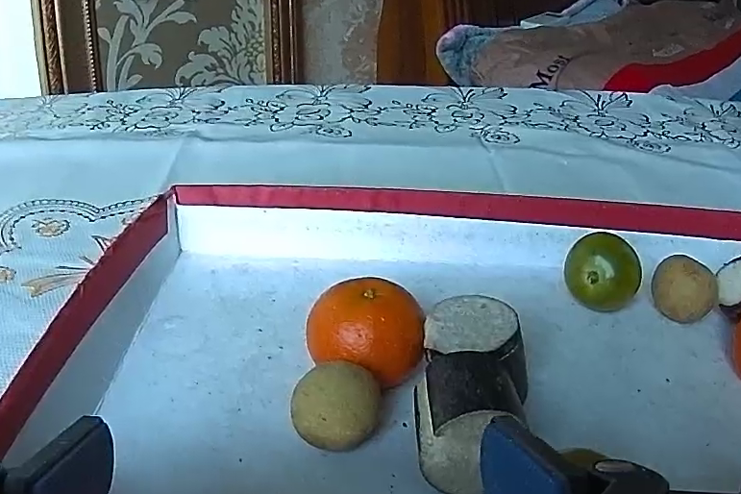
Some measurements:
the brown longan at pixel [335, 406], width

About 2.9 centimetres

depth of the red tray at pixel [74, 347]

About 24.7 centimetres

Estimate depth: the brown longan at pixel [335, 406].

About 21.8 centimetres

